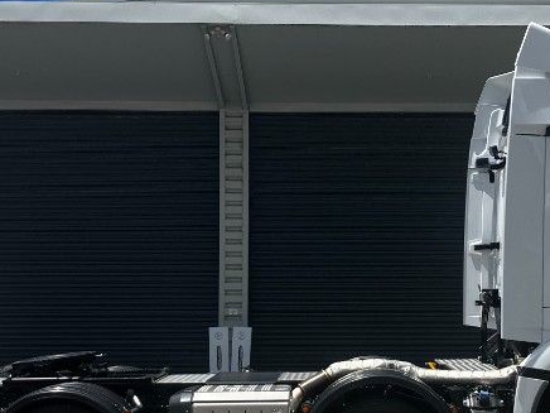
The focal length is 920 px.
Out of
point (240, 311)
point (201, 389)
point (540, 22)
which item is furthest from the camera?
point (240, 311)

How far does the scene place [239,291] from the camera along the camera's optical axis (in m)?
15.2

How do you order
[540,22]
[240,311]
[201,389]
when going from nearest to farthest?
[201,389], [540,22], [240,311]

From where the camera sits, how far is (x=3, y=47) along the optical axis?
45.6 feet

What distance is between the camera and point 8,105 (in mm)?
15740

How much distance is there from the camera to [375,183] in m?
15.3

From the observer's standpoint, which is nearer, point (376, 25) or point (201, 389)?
point (201, 389)

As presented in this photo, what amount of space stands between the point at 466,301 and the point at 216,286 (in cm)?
718

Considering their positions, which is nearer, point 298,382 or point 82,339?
point 298,382

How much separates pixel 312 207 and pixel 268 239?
901 millimetres

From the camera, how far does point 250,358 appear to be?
14932mm

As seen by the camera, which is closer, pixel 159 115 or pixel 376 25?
pixel 376 25

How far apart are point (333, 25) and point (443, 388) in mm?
7125

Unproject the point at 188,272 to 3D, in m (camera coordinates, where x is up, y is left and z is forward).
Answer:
(-1.10, 1.42, 15.41)

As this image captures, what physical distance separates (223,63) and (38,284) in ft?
15.7

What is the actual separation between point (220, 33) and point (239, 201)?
3068 mm

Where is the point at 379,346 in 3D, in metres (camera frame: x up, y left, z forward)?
(-2.32, -1.72, 15.11)

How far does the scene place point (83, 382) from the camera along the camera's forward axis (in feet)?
24.2

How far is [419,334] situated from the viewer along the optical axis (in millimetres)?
15010

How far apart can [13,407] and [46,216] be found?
8.71m

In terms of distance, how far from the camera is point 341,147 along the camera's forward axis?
15.5 meters

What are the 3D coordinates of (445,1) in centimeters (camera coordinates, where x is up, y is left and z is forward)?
(359, -303, 1653)

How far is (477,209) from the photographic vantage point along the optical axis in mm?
8403
